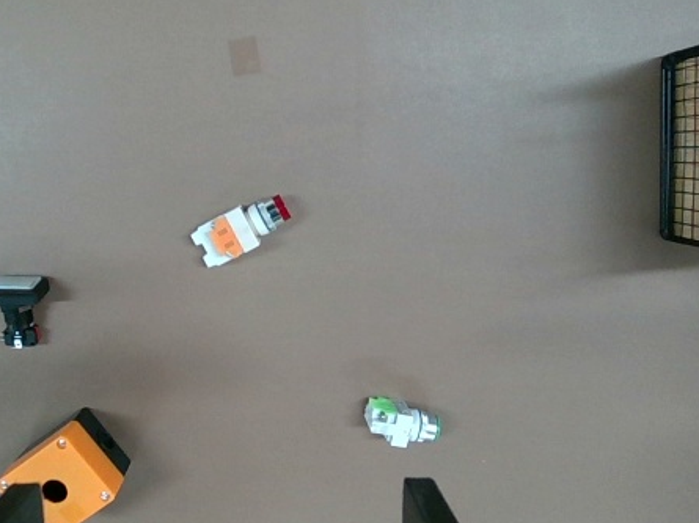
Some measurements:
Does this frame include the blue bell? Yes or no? no
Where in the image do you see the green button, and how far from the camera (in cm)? (x=402, y=423), 52.4 cm
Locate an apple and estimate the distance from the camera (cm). I can't see the apple here.
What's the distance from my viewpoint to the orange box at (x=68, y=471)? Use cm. 50.6 cm
